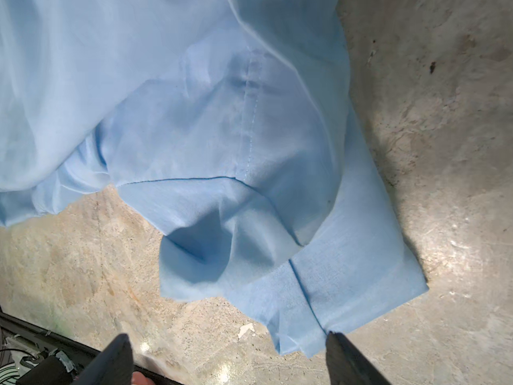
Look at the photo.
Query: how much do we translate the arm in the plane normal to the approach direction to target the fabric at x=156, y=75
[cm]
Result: Move the gripper 4.1 centimeters to the left and 7.3 centimeters up.
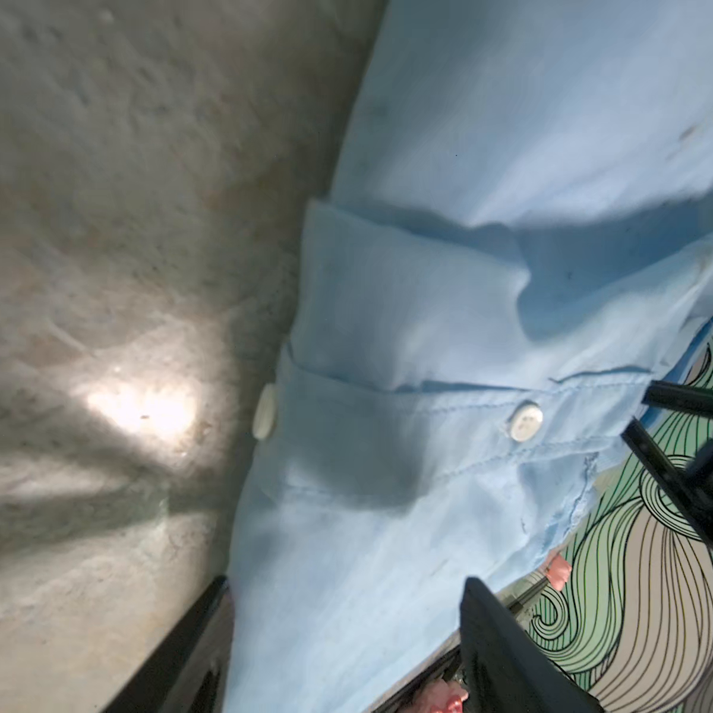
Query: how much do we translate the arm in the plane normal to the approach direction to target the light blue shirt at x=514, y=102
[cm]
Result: Move the gripper 2.7 centimeters to the right and 9.4 centimeters up.
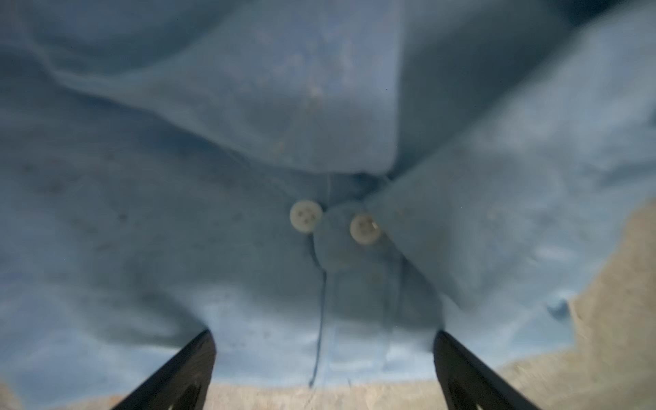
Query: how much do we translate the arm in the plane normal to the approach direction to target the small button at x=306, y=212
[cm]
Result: Move the gripper 0.5 centimeters to the left and 4.8 centimeters up.
